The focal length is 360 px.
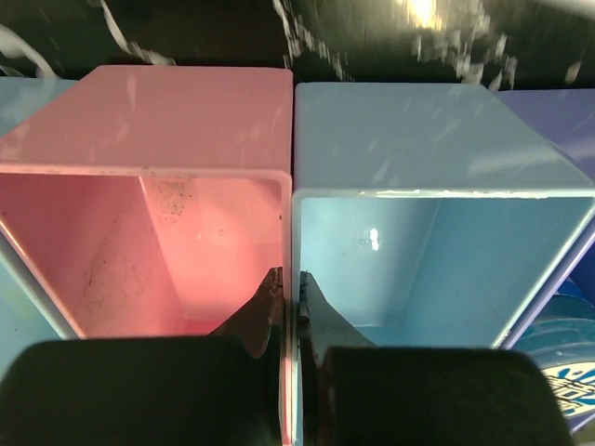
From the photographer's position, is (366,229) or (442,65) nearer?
(442,65)

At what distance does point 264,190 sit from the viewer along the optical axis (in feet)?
0.541

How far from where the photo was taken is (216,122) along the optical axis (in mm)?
104

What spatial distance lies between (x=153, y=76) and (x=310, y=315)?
0.324ft

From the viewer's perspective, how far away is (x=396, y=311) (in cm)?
22.4

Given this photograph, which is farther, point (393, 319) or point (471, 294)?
point (393, 319)

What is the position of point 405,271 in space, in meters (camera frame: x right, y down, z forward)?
(0.059, 0.025, 0.199)

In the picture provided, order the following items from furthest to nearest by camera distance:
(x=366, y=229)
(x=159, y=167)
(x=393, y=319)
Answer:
(x=393, y=319) → (x=366, y=229) → (x=159, y=167)

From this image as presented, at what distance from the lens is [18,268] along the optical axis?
0.322ft

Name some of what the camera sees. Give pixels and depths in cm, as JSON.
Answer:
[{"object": "light blue bin", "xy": [418, 130], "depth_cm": 11.0}, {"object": "pink bin", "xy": [186, 121], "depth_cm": 10.3}]

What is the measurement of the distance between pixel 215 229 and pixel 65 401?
0.153 meters

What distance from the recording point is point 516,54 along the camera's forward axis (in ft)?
0.431

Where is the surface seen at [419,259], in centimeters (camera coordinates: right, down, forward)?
(6.4, 1.8, 19.1)

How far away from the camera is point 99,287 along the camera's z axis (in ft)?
0.444

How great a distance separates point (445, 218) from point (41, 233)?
6.10 inches

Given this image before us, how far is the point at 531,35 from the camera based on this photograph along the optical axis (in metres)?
0.127

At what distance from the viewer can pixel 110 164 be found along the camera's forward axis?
0.281 feet

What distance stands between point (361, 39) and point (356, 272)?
4.62 inches
